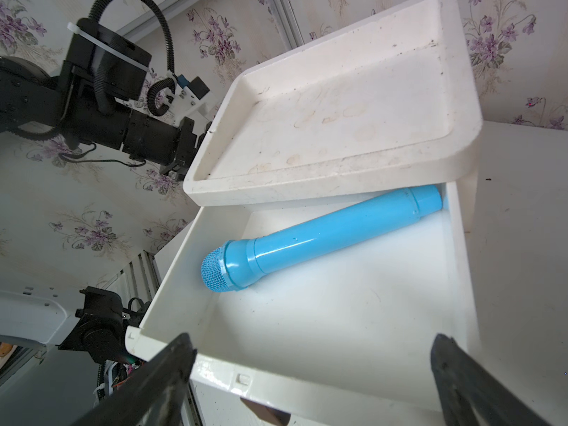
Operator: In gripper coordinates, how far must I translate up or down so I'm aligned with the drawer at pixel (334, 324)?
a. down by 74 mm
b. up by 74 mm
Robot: a
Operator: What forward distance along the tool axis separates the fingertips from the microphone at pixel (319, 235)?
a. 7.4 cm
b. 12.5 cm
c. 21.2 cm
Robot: b
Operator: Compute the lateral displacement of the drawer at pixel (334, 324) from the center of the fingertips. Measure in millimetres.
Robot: right by 20 mm
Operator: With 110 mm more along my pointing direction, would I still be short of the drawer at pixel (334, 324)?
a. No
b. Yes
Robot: a
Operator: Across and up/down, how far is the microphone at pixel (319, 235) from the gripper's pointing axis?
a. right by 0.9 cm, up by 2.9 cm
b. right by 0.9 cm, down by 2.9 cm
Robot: b
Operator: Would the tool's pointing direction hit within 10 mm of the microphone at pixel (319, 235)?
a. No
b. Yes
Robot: a
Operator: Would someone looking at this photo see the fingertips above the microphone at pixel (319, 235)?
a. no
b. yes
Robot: a
